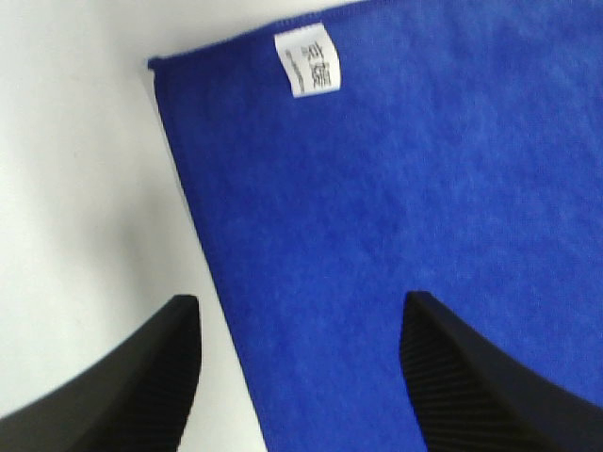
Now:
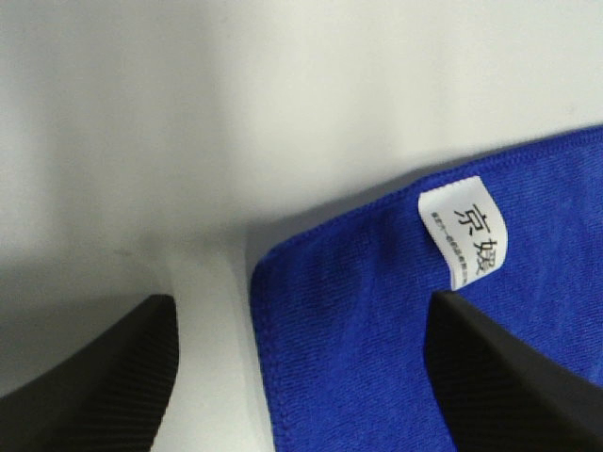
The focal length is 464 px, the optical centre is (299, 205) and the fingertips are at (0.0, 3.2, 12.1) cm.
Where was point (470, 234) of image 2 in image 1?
[308, 59]
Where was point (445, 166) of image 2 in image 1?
[294, 14]
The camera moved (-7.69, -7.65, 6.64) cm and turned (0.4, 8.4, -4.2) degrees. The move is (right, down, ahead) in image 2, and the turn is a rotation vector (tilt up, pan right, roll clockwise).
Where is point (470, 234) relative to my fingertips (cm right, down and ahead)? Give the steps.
Same point in image 1: (308, 59)
Lens distortion: small
Corrected for the turn = (308, 59) rotated by (-0.4, -8.4, 4.2) degrees = (250, 60)
Shift in x = 250 - 470 = -220 px
Pixels from centre = 250 - 299 = -49 px
Depth = (focal length * move right - pixels from centre * move ahead) / shift = (464 * (-7.69) - (-49) * 6.64) / (-220) = (-3568.16 - (-325.36)) / (-220) = -3242.8 / (-220) = 14.7 cm
Right of the camera = (x - centre x) * depth / focal length = (470 - 299) * 14.7 / 464 = 5.4 cm
Down from the camera = (y - centre y) * depth / focal length = (234 - 205) * 14.7 / 464 = 0.9 cm
Offset = (right, down, depth) - fingertips = (5.4, 0.9, 14.7) - (0.0, 3.2, 12.1) = (5.4, -2.3, 2.6) cm
If I closed now, would that point be between the fingertips? no
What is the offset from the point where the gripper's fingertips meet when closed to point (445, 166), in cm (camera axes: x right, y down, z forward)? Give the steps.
Same point in image 1: (294, 14)
Lens distortion: small
Corrected for the turn = (294, 14) rotated by (-0.4, -8.4, 4.2) degrees = (240, 13)
Shift in x = 240 - 445 = -205 px
Pixels from centre = 240 - 299 = -59 px
Depth = (focal length * move right - pixels from centre * move ahead) / shift = (464 * (-7.69) - (-59) * 6.64) / (-205) = (-3568.16 - (-391.76)) / (-205) = -3176.4 / (-205) = 15.5 cm
Right of the camera = (x - centre x) * depth / focal length = (445 - 299) * 15.5 / 464 = 4.9 cm
Down from the camera = (y - centre y) * depth / focal length = (166 - 205) * 15.5 / 464 = -1.3 cm
Offset = (right, down, depth) - fingertips = (4.9, -1.3, 15.5) - (0.0, 3.2, 12.1) = (4.9, -4.5, 3.4) cm
If I closed now, would that point be between the fingertips? no
